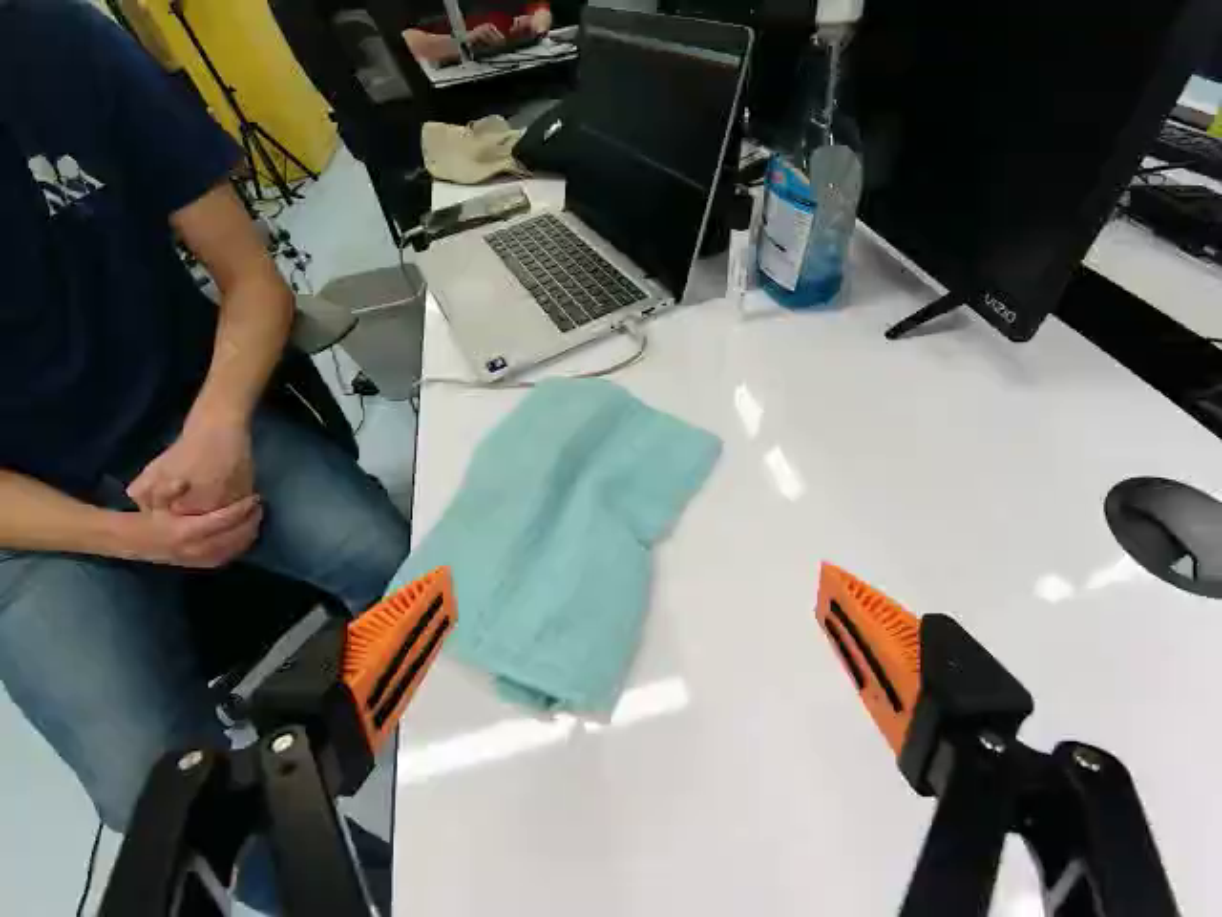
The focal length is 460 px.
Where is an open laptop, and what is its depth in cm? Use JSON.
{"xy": [554, 266], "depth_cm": 54.9}
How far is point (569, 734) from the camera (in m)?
0.248
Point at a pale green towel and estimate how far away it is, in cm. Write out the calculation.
Position in the image: (573, 522)
Edges: (487, 676), (631, 393)
Apparent size = √((631 - 487)² + (676 - 393)²) = 318 px
Actual size ≈ 23.1 cm
Distance = focal length × actual size / apparent size = 460 × 23.1 / 318 = 33.4 cm
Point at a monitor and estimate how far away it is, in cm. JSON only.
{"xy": [1014, 155], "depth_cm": 30.7}
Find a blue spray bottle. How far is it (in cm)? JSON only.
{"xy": [812, 222], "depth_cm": 39.9}
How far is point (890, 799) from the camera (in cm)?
21.6
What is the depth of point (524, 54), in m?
1.640
